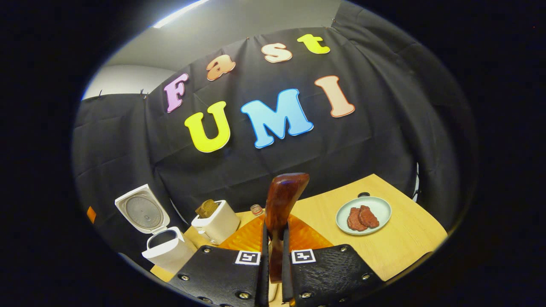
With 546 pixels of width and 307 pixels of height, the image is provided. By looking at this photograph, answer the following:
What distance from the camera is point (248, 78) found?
2.333 feet

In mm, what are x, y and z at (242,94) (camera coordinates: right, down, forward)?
(-189, -416, 732)

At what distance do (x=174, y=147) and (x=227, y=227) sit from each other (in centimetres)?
76.1

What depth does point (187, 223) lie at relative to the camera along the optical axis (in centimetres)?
93.8

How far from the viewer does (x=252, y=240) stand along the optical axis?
8.3 centimetres

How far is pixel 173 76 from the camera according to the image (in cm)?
75.1

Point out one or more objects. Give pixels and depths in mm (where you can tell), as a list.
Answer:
- cooker (168, 249)
- toaster (215, 224): 445 mm
- plate (363, 215): 341 mm

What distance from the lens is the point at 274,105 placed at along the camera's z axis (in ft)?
2.339

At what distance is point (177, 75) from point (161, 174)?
0.977 metres

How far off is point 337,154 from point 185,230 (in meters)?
1.474

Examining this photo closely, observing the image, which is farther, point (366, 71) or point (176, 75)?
point (176, 75)

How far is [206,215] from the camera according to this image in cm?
47.1

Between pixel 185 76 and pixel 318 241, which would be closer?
pixel 318 241

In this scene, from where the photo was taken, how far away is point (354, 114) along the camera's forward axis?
63.4 cm

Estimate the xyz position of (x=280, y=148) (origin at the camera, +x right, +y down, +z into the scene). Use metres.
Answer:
(0.034, -0.045, 0.743)

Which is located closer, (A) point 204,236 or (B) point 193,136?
(A) point 204,236

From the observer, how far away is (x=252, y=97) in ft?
2.383

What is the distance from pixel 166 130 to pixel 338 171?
1250 mm
